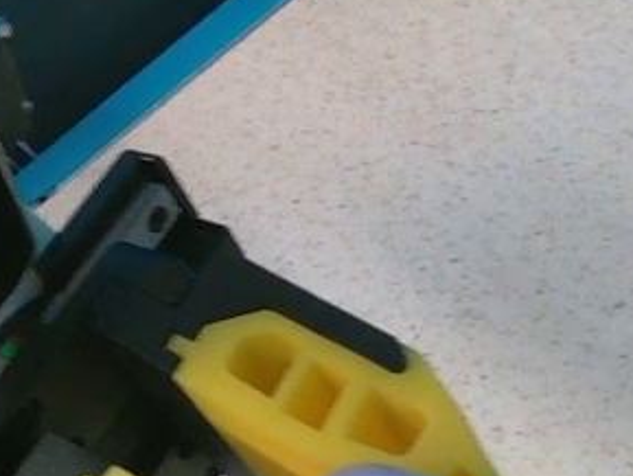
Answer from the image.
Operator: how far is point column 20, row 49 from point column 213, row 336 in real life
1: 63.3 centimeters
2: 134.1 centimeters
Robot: 1: 63.3 centimeters
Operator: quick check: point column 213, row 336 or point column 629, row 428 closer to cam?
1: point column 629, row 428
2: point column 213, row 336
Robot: 2: point column 213, row 336
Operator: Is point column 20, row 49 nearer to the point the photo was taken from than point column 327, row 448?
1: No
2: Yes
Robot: 1: No
